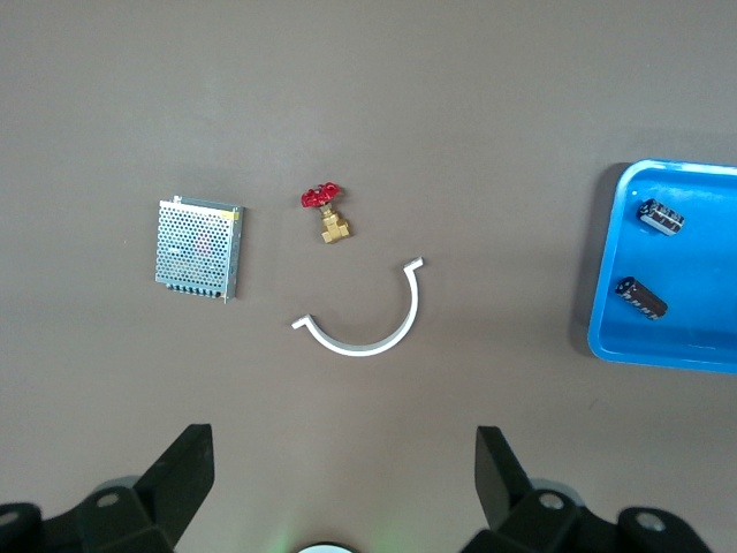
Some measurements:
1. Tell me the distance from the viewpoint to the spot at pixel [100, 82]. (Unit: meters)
0.588 m
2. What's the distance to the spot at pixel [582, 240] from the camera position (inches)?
23.5 in
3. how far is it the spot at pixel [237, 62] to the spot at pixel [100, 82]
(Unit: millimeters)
188 mm
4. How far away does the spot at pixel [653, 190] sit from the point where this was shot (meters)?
0.577 m
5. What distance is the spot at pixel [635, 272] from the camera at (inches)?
23.5 in
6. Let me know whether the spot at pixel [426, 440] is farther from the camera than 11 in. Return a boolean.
true
